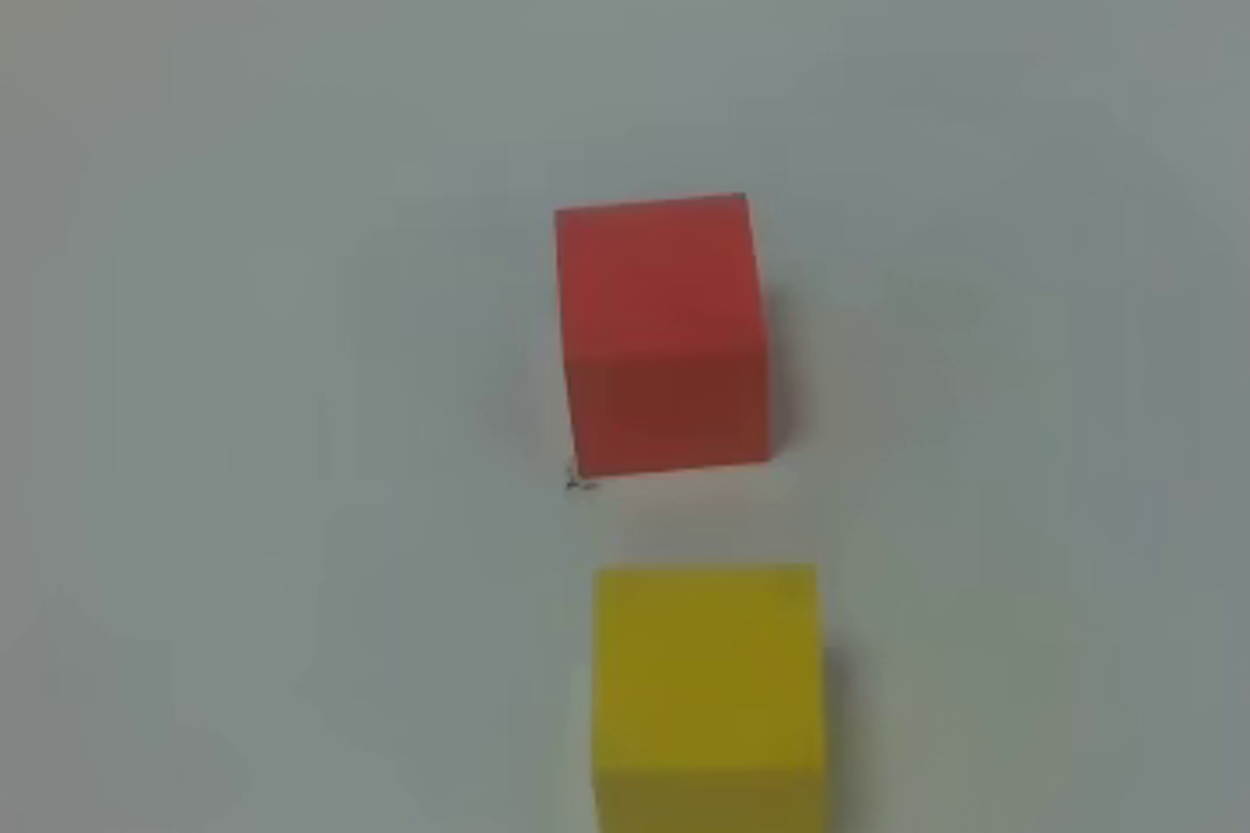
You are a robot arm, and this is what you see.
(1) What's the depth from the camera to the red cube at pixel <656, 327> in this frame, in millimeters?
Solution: Approx. 407 mm
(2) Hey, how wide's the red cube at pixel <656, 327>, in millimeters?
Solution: Approx. 39 mm
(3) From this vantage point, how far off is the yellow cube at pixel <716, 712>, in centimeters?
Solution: Approx. 35.8 cm
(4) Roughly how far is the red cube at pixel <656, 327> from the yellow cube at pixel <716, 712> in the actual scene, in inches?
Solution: Approx. 3.3 in
